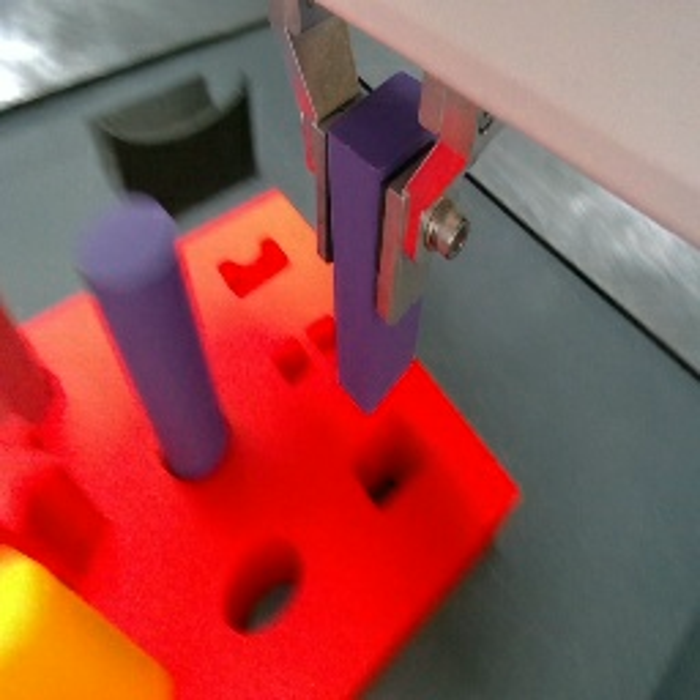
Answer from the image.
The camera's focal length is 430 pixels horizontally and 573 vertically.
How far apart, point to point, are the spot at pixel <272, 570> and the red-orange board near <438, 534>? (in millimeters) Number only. 85
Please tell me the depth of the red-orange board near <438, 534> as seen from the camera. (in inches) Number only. 8.0
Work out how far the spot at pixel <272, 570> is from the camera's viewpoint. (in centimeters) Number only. 21.8
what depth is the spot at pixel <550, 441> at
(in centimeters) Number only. 28.6
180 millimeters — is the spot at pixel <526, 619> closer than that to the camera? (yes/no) No.
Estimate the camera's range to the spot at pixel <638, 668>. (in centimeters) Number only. 22.2
